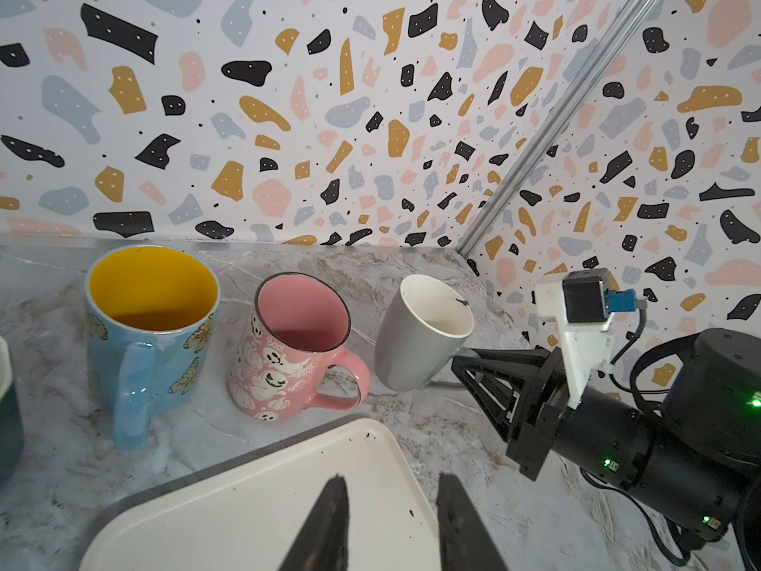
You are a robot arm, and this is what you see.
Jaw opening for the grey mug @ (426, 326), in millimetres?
74
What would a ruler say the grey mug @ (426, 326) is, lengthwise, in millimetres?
117
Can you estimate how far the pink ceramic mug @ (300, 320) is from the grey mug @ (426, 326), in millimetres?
130
